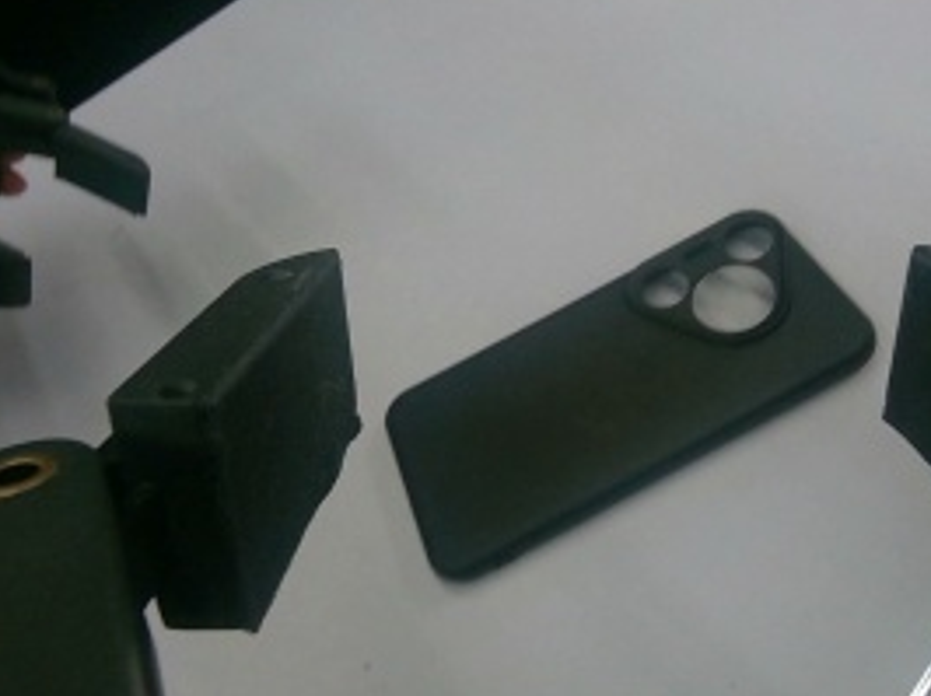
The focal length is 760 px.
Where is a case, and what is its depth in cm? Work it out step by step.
Pixel: (635, 393)
Endpoints: (409, 502), (827, 273)
Span in pixels = √((827 − 409)² + (502 − 273)²) = 477 px
Actual span ≈ 16.3 cm
Distance from the camera = focal length × actual span / span in pixels = 760 × 16.3 / 477 = 26.0 cm
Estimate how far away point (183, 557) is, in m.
0.071
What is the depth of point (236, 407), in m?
0.070
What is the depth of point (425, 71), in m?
0.420
